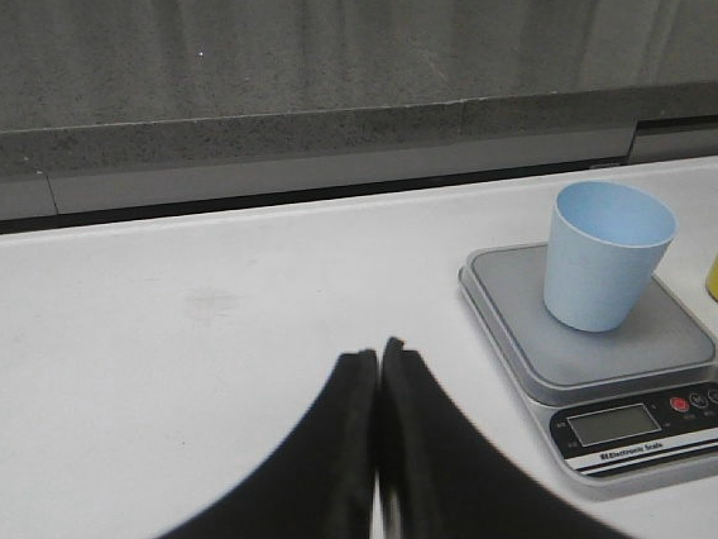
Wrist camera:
the spot at pixel (253, 419) depth - 40.1 centimetres
the spot at pixel (253, 419) to the spot at pixel (28, 453) straight line - 13.0 centimetres
lens-to-spot at pixel (238, 453) distance - 38.1 centimetres
deeper of the spot at pixel (493, 372) and the spot at pixel (632, 256) - The spot at pixel (493, 372)
depth of the spot at pixel (109, 130) - 50.3 centimetres
